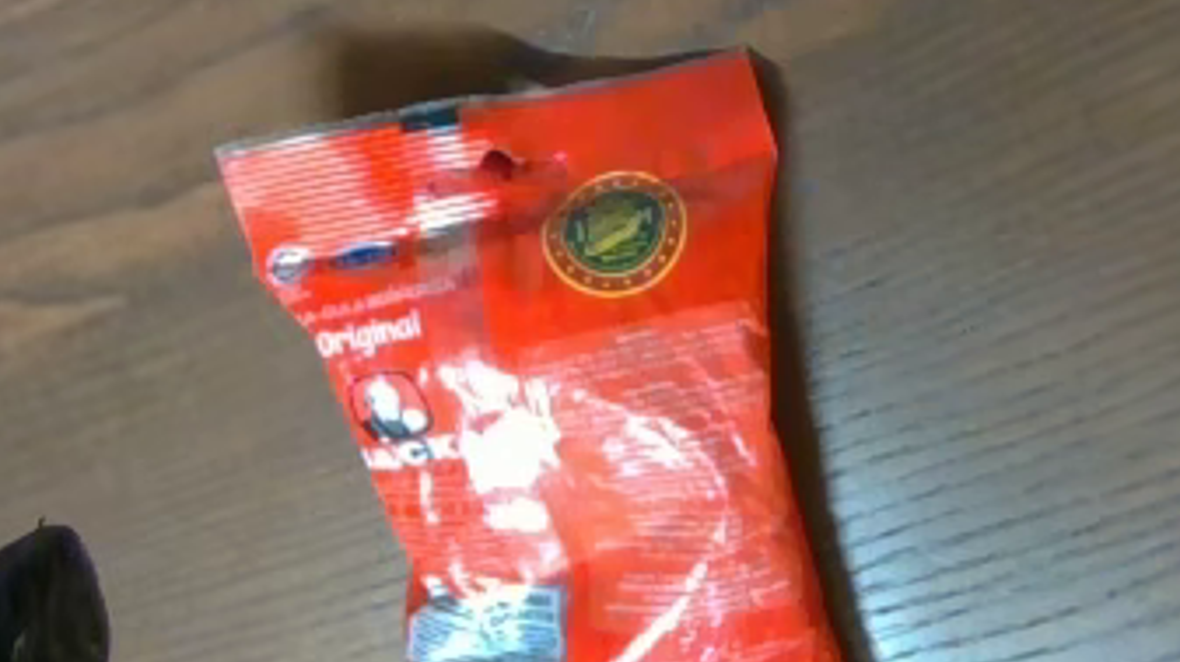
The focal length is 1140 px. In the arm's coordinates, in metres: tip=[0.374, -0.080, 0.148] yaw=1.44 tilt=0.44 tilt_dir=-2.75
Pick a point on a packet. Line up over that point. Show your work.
Packet: at (505, 243)
Spot straight below the gripper: (809, 314)
Offset right in the picture ≈ -0.058 m
Offset up in the picture ≈ 0.017 m
Picture right, in the arm's axes = (cos(yaw), sin(yaw)) = (cos(1.44), sin(1.44)) = (0.130, 0.991)
Picture up, in the arm's axes = (-sin(yaw), cos(yaw)) = (-0.991, 0.130)
Move = offset right * picture right + offset up * picture up = -0.058 * (0.130, 0.991) + 0.017 * (-0.991, 0.130) = (-0.024, -0.055) m
Target = tip + move = (0.374, -0.080) + (-0.024, -0.055) = (0.350, -0.135) m
Distance to move = sqrt((-0.024)^2 + (-0.055)^2) = 0.060 m
Lined up before the move (within 0.02 m)? 0.060 >= 0.02, so no
